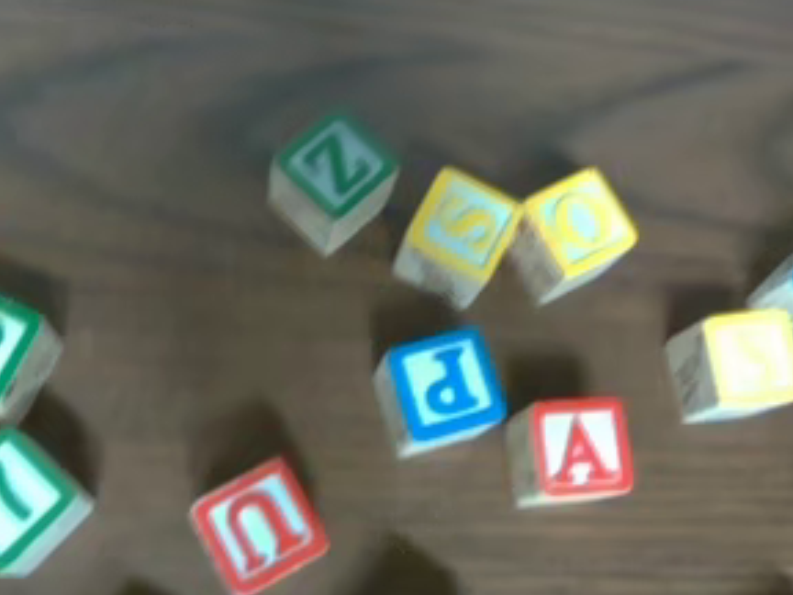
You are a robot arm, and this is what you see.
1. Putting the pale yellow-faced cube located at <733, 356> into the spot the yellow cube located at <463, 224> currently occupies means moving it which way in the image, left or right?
Left
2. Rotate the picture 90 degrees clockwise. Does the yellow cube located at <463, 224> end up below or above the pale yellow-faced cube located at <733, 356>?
Above
